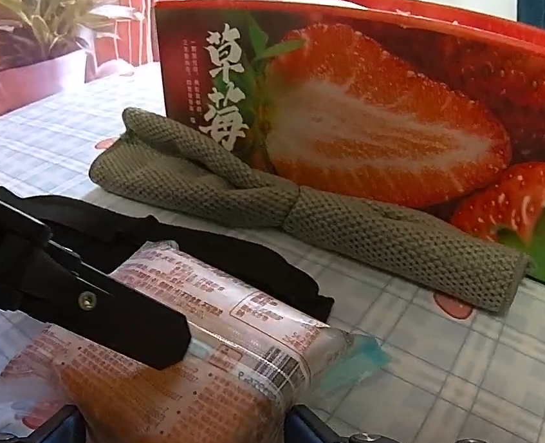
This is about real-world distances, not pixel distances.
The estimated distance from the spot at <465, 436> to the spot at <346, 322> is 8.2 cm.
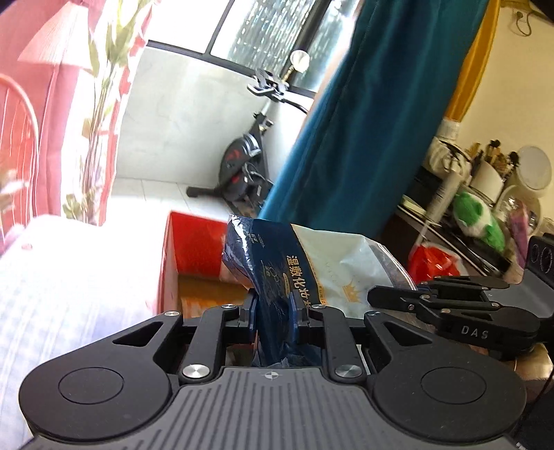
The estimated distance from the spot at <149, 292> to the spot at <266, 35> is 229.0 cm.
